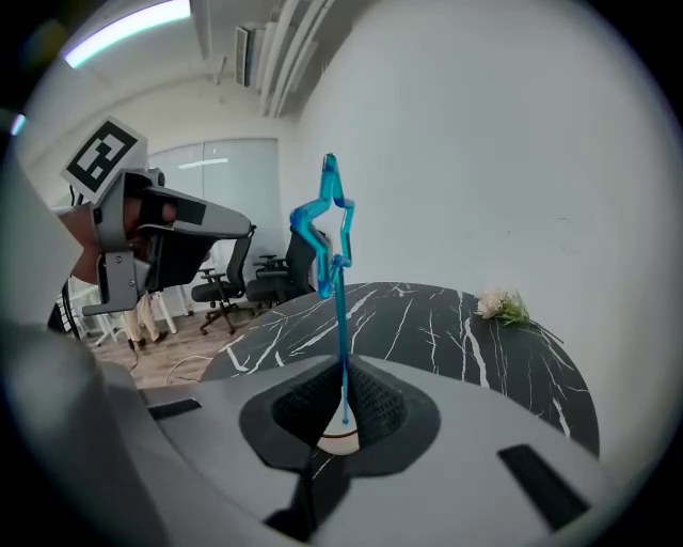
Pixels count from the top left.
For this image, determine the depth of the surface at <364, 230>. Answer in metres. 1.020 metres
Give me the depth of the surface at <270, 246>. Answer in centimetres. 241.1 centimetres
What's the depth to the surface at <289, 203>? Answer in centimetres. 224.5 centimetres
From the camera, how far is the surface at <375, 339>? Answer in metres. 0.363 metres
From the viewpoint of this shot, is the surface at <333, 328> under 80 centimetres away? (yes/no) yes
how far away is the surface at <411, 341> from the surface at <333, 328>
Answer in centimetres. 19.7 centimetres
